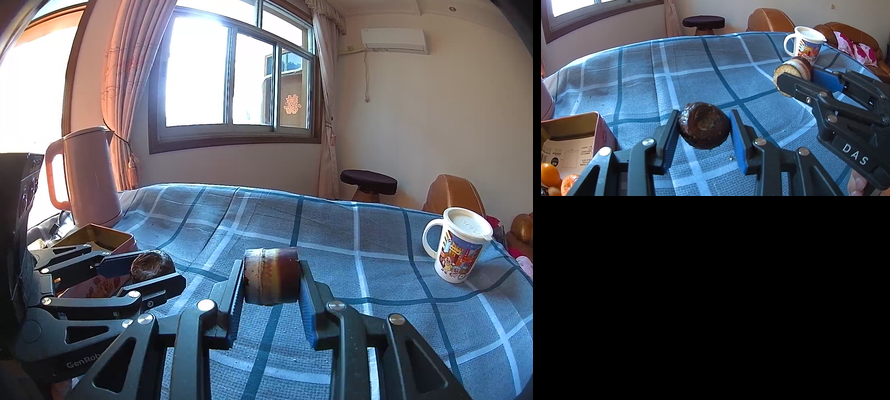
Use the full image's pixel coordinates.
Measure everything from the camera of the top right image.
Q: Depth to the blue checked tablecloth at x=664, y=80, please. In m, please.
A: 0.281
Q: Could you tell me the width of the dark brown round fruit at x=704, y=124? In m, please.
A: 0.037
Q: Checking: how far is the dark brown round fruit at x=704, y=124 from my camera right now? In m, please.
A: 0.100
